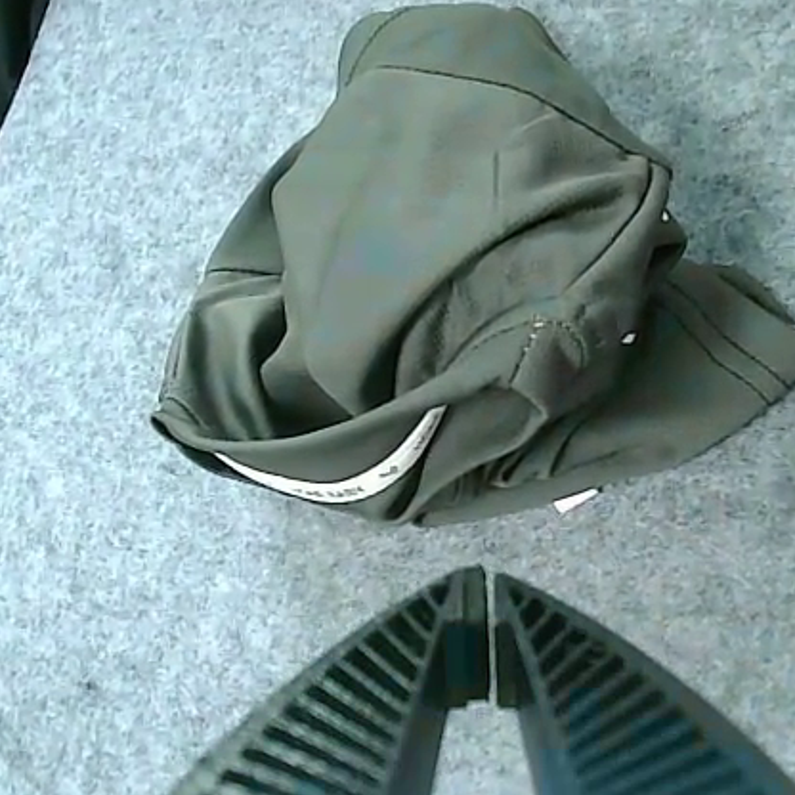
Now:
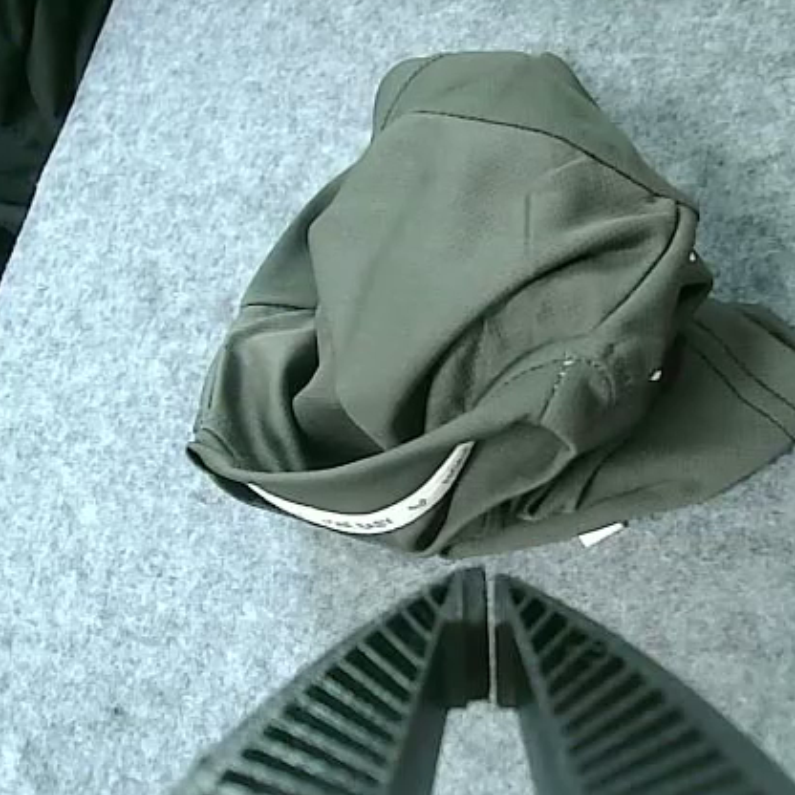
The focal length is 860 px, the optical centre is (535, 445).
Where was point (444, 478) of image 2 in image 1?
[415, 445]
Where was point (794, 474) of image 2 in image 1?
[768, 437]
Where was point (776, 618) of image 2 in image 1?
[751, 581]
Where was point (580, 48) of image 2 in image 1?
[550, 3]
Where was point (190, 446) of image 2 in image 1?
[155, 415]
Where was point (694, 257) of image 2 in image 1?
[667, 216]
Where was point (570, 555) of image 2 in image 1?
[545, 521]
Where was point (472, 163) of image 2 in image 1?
[439, 120]
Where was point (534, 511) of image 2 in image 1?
[507, 477]
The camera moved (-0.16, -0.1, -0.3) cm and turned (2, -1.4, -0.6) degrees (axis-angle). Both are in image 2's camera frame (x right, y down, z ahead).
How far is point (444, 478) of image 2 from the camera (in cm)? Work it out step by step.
Same point in image 1: (415, 445)
Lens distortion: small
With the camera's turn undone = (415, 445) rotated by (-2, 1.4, 0.6) degrees = (436, 474)
Shift in x = 436 - 444 = -8 px, too small to triangulate
Estimated depth ≈ 21.5 cm
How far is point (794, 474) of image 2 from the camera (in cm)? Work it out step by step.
Same point in image 1: (768, 437)
Lens distortion: small
With the camera's turn undone = (768, 437) rotated by (-2, 1.4, 0.6) degrees = (791, 470)
Shift in y = 470 - 474 = -4 px, too small to triangulate
Estimated depth ≈ 23.7 cm
